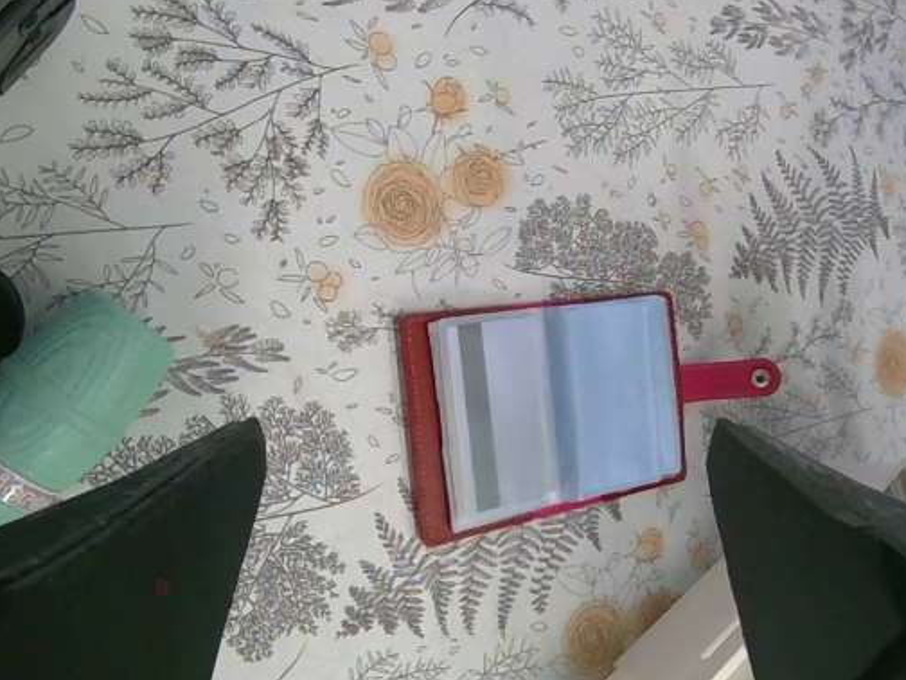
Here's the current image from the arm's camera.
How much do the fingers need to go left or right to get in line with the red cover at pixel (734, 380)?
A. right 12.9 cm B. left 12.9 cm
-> A
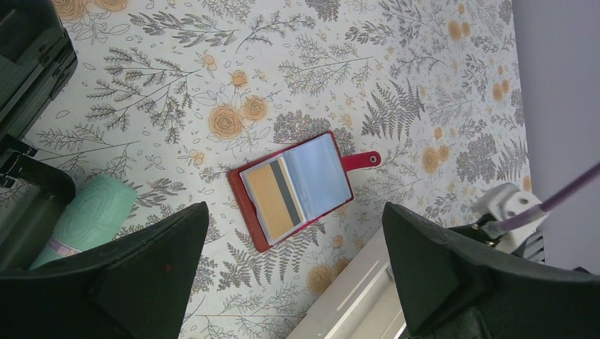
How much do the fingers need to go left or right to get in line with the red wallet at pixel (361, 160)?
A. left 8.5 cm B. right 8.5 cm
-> B
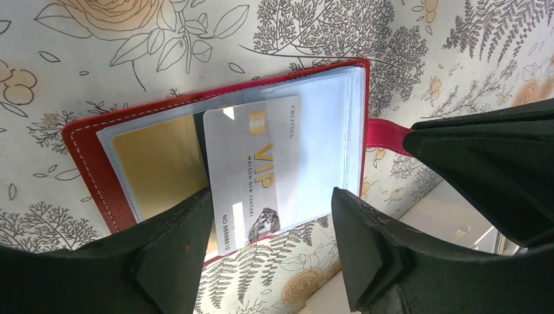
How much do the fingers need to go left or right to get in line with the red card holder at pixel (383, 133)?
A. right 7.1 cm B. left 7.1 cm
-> A
